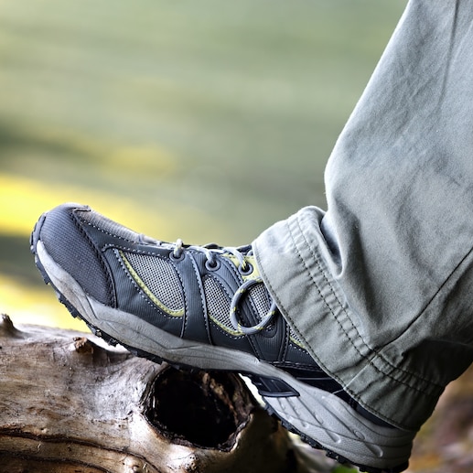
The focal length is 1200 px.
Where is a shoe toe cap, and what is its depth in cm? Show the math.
Position in the image: (75, 250)
Endpoints: (49, 210), (111, 305)
Apparent span = sqrt((111 - 49)^2 + (305 - 210)^2) = 113 px
Actual span ≈ 7.6 cm
Depth = focal length * actual span / apparent span = 1200 * 7.6 / 113 = 80.7 cm
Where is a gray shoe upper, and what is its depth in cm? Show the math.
Position in the image: (172, 284)
Endpoints: (43, 226), (317, 369)
Apparent span = sqrt((317 - 43)^2 + (369 - 226)^2) = 309 px
Actual span ≈ 20.8 cm
Depth = focal length * actual span / apparent span = 1200 * 20.8 / 309 = 80.8 cm
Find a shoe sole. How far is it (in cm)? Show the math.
Position in the image: (194, 355)
Endpoints: (32, 251), (405, 462)
Apparent span = sqrt((405 - 32)^2 + (462 - 251)^2) = 429 px
Actual span ≈ 28.7 cm
Depth = focal length * actual span / apparent span = 1200 * 28.7 / 429 = 80.3 cm
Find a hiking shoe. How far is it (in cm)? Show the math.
Position in the image: (207, 325)
Endpoints: (39, 220), (407, 454)
Apparent span = sqrt((407 - 39)^2 + (454 - 220)^2) = 436 px
Actual span ≈ 29.2 cm
Depth = focal length * actual span / apparent span = 1200 * 29.2 / 436 = 80.4 cm
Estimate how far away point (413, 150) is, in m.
0.743
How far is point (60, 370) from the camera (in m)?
0.814
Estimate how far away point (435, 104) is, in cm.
74.1
